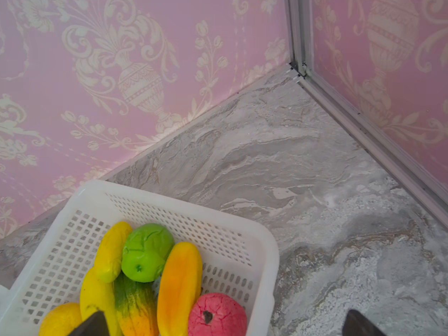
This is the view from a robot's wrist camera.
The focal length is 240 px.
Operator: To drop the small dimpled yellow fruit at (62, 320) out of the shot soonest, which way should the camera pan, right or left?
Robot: right
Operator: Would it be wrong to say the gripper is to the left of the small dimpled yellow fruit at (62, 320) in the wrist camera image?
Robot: yes
